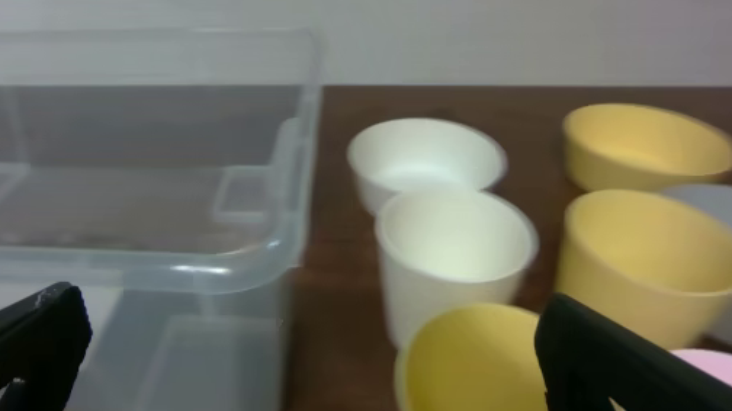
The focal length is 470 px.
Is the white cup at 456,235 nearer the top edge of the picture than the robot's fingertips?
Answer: Yes.
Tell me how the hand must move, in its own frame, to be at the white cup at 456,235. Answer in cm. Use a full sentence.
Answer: You'd move 8.8 centimetres to the right, 8.6 centimetres down and 16.1 centimetres forward.
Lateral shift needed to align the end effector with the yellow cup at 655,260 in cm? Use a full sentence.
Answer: With respect to the gripper tips, the lateral displacement of the yellow cup at 655,260 is 19.0 centimetres to the right.
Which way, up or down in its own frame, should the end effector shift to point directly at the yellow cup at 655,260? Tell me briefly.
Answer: Move down.
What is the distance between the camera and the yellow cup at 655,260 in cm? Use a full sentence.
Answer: The yellow cup at 655,260 lies at roughly 25.4 centimetres from the camera.
